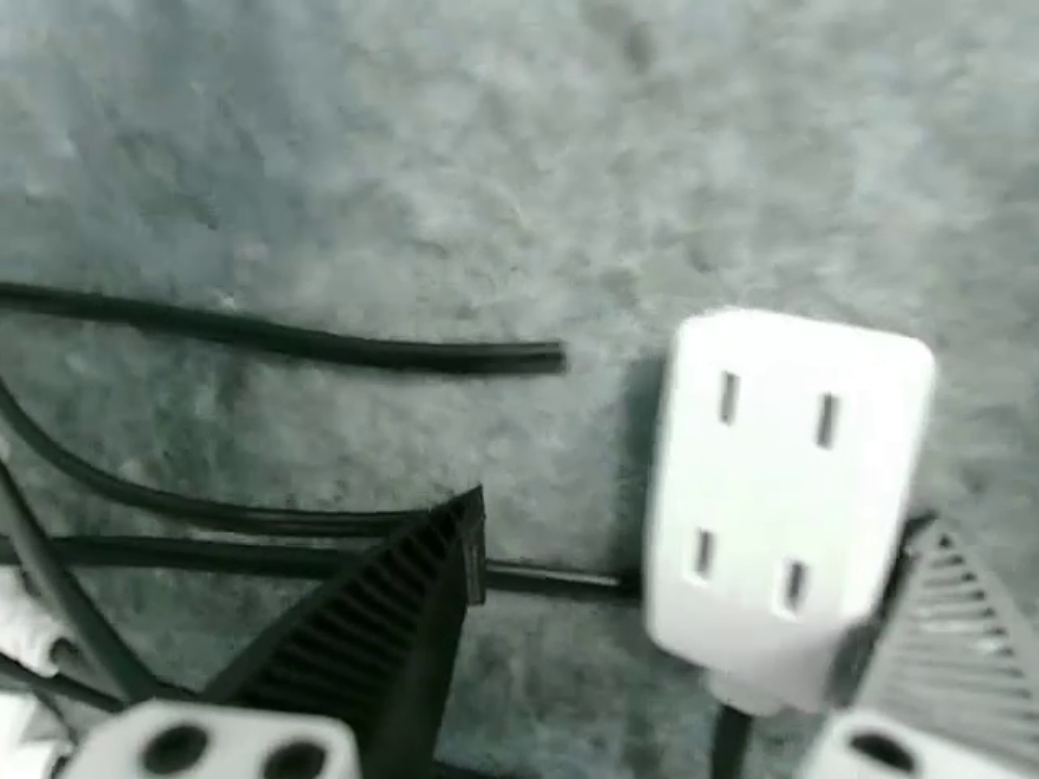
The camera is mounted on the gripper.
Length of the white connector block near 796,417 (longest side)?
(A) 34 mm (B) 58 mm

(B) 58 mm

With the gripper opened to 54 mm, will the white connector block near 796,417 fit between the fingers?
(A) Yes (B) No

(A) Yes

